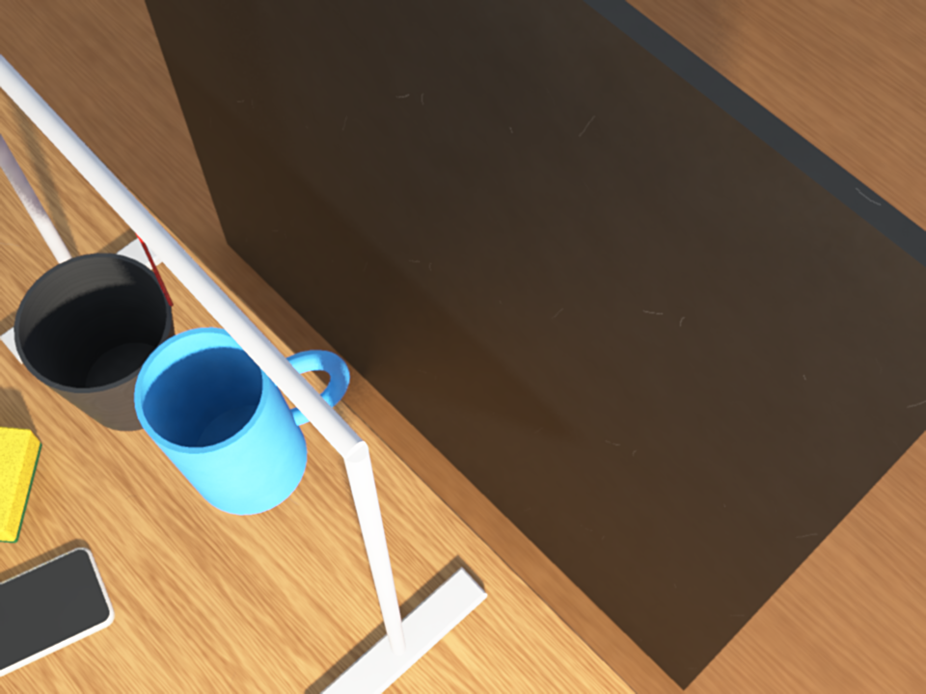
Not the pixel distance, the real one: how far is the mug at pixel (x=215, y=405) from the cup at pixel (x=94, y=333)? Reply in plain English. Straight-line distance, the mug at pixel (x=215, y=405) to the cup at pixel (x=94, y=333): 14.9 centimeters.
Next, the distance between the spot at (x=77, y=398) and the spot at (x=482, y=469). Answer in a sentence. Going straight from the spot at (x=77, y=398) to the spot at (x=482, y=469) covers 110.9 centimeters.
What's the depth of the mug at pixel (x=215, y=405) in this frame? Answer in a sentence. From the lens, the mug at pixel (x=215, y=405) is about 69.1 centimeters away.
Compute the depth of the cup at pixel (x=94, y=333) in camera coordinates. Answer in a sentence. The camera is separated from the cup at pixel (x=94, y=333) by 79.5 centimeters.
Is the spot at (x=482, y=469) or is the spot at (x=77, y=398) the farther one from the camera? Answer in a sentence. Looking at the spot at (x=482, y=469) and the spot at (x=77, y=398), the one further back is the spot at (x=482, y=469).
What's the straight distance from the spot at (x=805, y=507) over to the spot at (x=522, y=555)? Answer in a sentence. The Euclidean distance from the spot at (x=805, y=507) to the spot at (x=522, y=555) measures 82.3 centimeters.
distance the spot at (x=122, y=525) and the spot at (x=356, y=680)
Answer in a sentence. The spot at (x=122, y=525) and the spot at (x=356, y=680) are 23.6 centimeters apart.
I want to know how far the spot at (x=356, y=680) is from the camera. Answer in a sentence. Relative to the camera, the spot at (x=356, y=680) sits at a depth of 95.7 centimeters.
